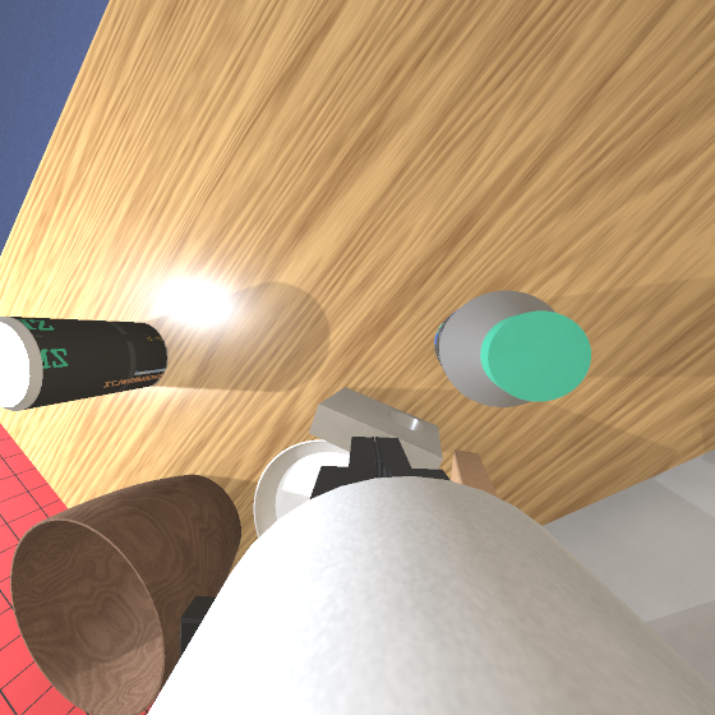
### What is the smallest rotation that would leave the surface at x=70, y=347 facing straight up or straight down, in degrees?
90

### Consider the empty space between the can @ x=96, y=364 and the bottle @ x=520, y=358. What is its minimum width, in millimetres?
284

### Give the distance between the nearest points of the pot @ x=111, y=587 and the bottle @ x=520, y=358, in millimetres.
245

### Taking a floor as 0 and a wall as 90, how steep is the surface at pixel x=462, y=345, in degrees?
62

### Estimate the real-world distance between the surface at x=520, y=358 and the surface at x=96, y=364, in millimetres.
316

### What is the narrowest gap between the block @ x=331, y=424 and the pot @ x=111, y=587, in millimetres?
144

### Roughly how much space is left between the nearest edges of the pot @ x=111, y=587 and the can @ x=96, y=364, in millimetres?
86

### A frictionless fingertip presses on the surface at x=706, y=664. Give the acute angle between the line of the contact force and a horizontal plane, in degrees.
90

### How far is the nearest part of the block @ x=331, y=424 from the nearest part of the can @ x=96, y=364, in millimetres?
201

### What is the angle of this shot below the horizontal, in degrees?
75

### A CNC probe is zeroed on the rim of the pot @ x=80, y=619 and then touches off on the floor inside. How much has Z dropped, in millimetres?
105

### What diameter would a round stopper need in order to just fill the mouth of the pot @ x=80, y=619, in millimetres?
157

